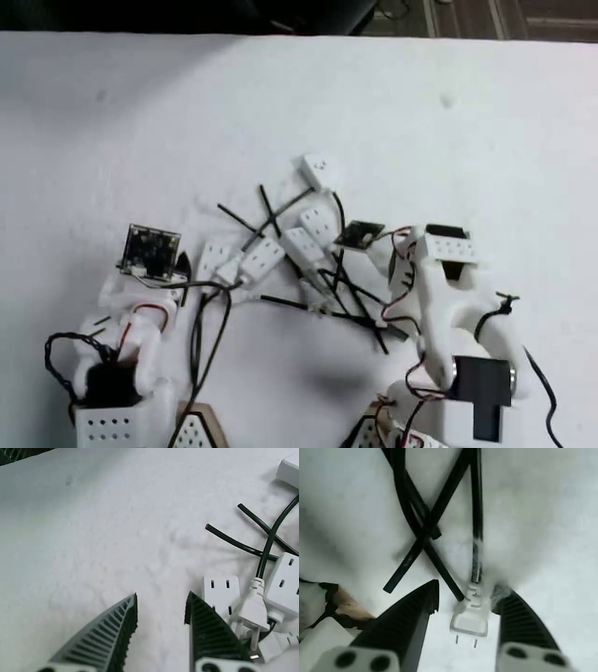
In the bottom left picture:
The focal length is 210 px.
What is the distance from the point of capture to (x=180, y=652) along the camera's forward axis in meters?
0.159

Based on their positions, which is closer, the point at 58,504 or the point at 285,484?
the point at 285,484

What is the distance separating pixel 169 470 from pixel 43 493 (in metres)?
0.168

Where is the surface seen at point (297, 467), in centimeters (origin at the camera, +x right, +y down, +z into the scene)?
(13.9, -8.3, 19.3)

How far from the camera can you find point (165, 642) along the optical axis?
16.4 centimetres

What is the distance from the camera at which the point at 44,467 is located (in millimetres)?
316

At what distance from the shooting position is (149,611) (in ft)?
0.582

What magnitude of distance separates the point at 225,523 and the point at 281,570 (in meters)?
0.066

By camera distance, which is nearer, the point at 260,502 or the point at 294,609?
the point at 294,609

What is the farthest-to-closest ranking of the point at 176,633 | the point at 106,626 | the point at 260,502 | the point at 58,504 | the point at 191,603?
the point at 58,504
the point at 260,502
the point at 176,633
the point at 191,603
the point at 106,626

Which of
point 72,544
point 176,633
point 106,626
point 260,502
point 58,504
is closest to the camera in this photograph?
point 106,626

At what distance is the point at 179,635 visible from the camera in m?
0.164

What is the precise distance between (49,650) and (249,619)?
0.160m

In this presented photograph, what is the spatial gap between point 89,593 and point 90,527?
7.7 cm

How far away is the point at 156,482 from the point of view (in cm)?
24.0

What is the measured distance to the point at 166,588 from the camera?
0.601 feet

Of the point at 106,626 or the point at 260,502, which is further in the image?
the point at 260,502

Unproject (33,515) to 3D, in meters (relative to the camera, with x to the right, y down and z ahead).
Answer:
(-0.139, -0.053, 0.267)

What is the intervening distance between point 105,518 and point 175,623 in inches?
5.32

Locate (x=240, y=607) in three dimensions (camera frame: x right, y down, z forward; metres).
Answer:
(0.063, 0.034, 0.142)

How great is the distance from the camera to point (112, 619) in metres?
0.105

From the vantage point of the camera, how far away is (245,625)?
0.456ft
